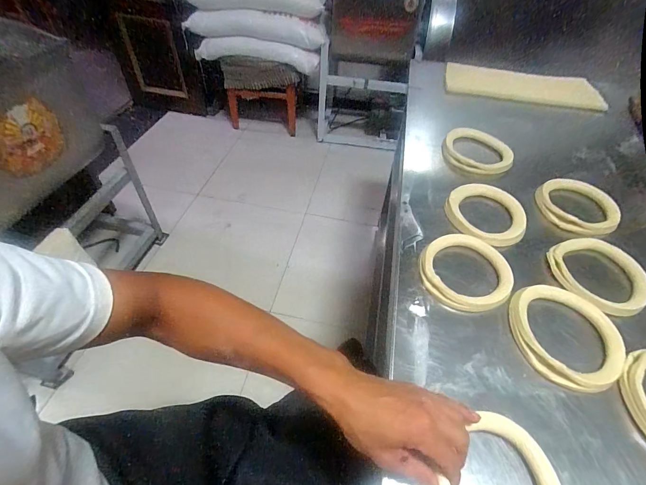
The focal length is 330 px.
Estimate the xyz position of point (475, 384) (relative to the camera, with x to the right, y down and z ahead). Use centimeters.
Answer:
(18.4, 17.1, 40.1)

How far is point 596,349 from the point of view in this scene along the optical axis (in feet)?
1.460

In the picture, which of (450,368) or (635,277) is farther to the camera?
(635,277)

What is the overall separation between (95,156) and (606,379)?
5.141 ft

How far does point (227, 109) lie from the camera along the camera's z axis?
94.55 inches

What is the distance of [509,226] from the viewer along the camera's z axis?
59.0cm

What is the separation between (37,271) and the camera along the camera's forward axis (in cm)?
26.2

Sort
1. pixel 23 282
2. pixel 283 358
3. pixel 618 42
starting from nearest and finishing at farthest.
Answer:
pixel 23 282 → pixel 283 358 → pixel 618 42

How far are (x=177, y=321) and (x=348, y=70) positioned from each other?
231.5cm

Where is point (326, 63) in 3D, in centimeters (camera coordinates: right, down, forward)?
(1.9, -110.6, 206.1)

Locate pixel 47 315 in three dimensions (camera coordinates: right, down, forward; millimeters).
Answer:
(-212, 56, 256)

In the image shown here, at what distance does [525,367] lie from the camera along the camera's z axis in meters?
0.420

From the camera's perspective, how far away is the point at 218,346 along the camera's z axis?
14.00 inches

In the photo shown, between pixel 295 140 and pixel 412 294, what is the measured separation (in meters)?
2.111

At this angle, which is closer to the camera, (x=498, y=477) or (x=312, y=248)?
(x=498, y=477)

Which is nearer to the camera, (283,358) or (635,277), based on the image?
(283,358)

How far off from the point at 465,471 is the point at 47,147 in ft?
4.258

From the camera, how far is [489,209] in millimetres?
616

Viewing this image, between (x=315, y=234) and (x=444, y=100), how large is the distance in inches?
31.68

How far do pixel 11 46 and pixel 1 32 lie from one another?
65 millimetres

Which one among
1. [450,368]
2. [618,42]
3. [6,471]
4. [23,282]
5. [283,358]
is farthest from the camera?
[618,42]

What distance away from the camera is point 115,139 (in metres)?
1.234

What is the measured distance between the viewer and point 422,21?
180.6 centimetres
